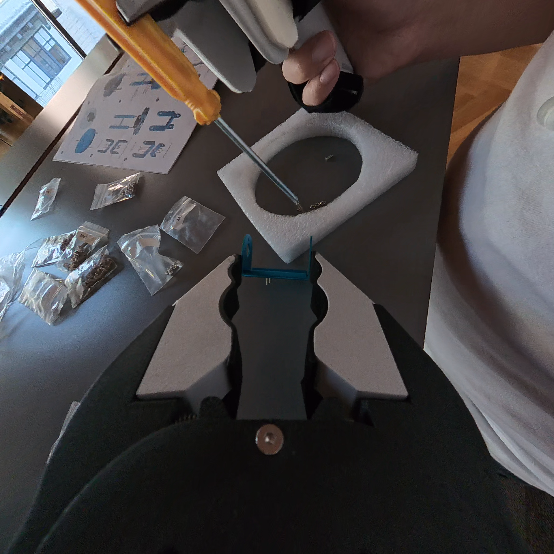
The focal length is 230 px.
Operator: I'd like the distance from the camera to the surface at x=200, y=252.
1) 94mm
2) 204mm
Robot: 2
Operator: I'd like the distance from the camera to the surface at x=195, y=159.
1) 78mm
2) 471mm
3) 259mm
4) 143mm
Robot: 3
Operator: I'd like the distance from the camera to the surface at x=88, y=325.
1) 401mm
2) 1429mm
3) 757mm
4) 213mm
Robot: 4
Operator: I'd like the distance from the camera to the surface at x=454, y=33.
1) 155mm
2) 300mm
Robot: 1
Operator: I'd like the distance from the camera to the surface at x=286, y=2.
1) 115mm
2) 781mm
3) 218mm
4) 412mm
Robot: 1
Operator: I'd like the distance from the camera to the surface at x=261, y=261.
1) 57mm
2) 101mm
3) 32mm
4) 181mm
Robot: 4
Operator: In this picture, how far from the camera is the surface at x=64, y=37?
1) 550mm
2) 5760mm
3) 1203mm
4) 2632mm
Robot: 4
